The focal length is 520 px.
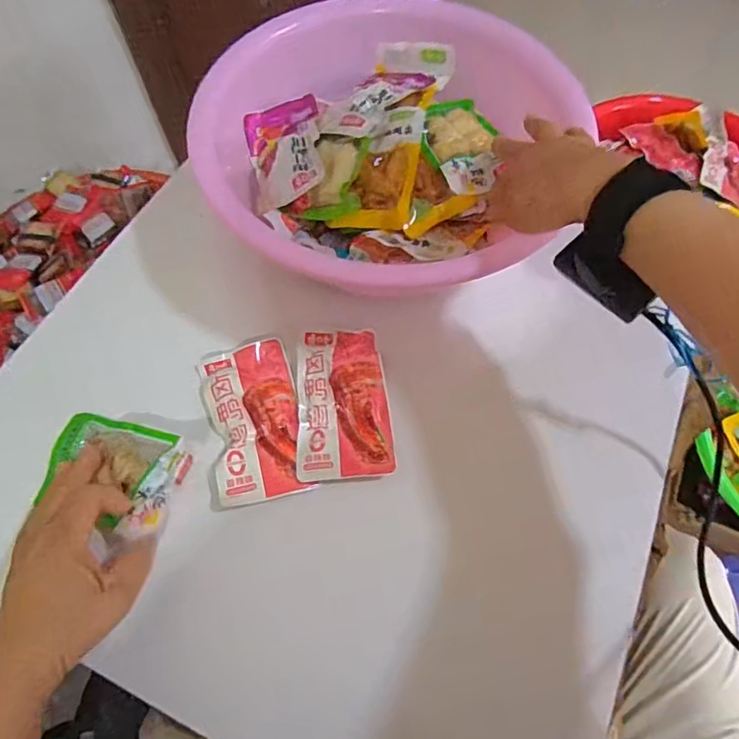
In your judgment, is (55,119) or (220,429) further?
(55,119)

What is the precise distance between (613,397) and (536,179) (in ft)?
0.690

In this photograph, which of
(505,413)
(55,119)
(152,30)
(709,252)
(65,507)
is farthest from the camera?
(152,30)

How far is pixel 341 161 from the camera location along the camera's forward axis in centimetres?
47.2

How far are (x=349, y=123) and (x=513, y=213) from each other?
0.195m

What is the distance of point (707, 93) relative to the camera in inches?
67.61

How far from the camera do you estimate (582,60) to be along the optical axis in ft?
5.976

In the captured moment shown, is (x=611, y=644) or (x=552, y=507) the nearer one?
(x=611, y=644)

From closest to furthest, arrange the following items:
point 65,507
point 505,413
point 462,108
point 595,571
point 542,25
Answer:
point 65,507 < point 595,571 < point 505,413 < point 462,108 < point 542,25

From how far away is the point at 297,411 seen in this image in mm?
438

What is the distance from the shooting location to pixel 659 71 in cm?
173.9

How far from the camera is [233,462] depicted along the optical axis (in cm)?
41.4

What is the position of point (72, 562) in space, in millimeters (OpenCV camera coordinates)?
(-185, 120, 325)

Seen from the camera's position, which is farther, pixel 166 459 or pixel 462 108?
pixel 462 108

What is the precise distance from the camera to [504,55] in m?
0.515

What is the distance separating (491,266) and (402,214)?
0.113m

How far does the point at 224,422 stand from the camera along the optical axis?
1.411 ft

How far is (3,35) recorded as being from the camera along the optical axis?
66.3 cm

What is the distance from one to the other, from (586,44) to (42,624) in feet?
7.065

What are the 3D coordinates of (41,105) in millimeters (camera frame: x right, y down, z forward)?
(-456, -367, 724)

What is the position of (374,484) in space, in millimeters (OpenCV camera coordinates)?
(4, 90, 411)

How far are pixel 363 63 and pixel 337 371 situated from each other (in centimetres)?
35.3

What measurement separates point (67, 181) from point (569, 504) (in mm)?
743
